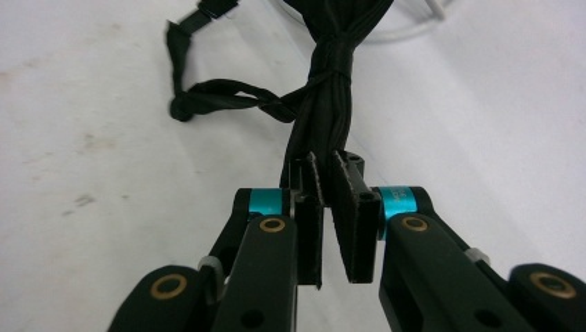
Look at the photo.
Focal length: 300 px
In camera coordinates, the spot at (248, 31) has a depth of 0.182 metres.
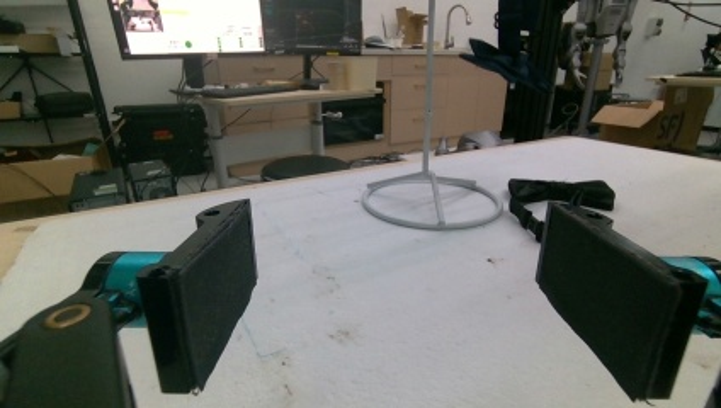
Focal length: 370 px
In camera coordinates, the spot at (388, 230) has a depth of 0.313 metres.
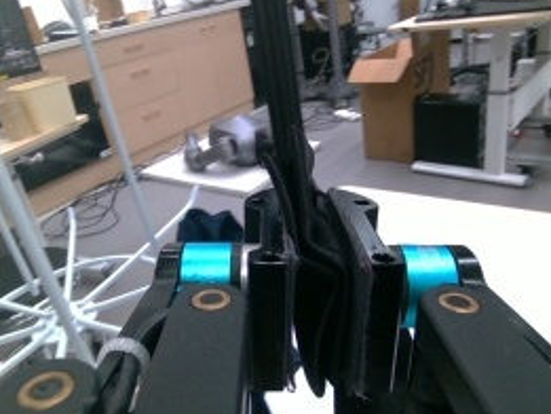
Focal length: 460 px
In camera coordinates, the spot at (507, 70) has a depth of 1.825 metres.
